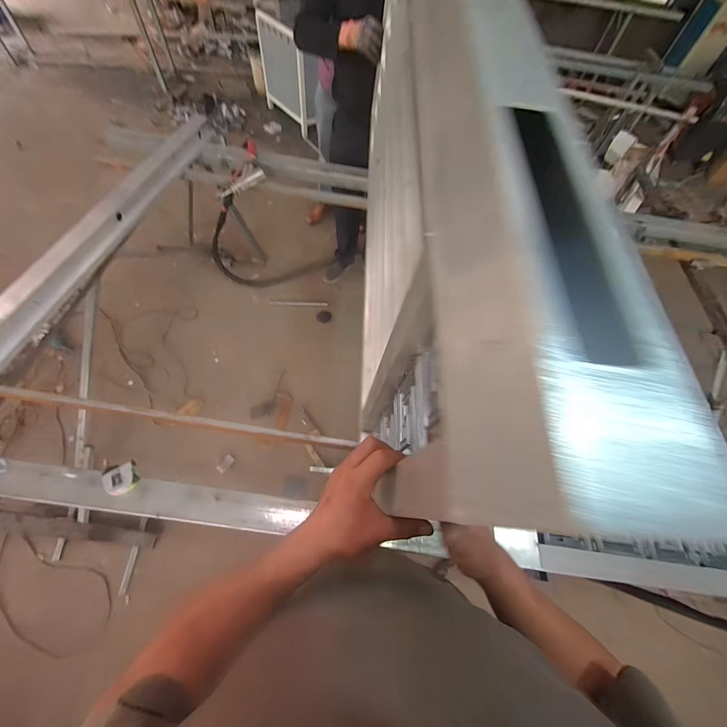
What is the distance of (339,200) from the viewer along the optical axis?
1.653m

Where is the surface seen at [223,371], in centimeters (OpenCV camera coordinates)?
(-81.6, 4.4, 183.6)

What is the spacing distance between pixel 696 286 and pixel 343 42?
1909 millimetres

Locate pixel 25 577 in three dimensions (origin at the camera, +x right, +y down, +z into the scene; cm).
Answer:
(-140.7, 89.1, 131.2)

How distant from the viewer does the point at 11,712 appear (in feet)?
3.657

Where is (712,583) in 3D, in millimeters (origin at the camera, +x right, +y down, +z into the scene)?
(1033, 651, 931)

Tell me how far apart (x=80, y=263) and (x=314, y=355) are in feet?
3.711

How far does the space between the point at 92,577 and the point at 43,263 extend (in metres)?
1.261

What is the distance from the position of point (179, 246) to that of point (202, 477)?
165.7cm

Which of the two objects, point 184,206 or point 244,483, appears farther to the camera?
point 184,206

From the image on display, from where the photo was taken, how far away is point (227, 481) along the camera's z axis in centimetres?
153.3

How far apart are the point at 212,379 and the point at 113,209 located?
95.4 cm

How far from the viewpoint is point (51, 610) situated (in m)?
1.262

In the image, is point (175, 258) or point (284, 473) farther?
point (175, 258)

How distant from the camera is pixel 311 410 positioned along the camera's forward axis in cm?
176.9

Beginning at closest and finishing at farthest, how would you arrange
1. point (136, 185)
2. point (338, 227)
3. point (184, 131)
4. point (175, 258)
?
point (136, 185), point (184, 131), point (338, 227), point (175, 258)

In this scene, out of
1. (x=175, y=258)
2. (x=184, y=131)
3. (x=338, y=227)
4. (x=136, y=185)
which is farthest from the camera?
(x=175, y=258)

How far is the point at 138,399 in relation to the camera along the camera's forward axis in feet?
5.640

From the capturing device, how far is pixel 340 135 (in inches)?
58.70

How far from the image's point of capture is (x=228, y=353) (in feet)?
6.182

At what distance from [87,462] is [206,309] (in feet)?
3.635

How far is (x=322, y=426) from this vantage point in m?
1.728
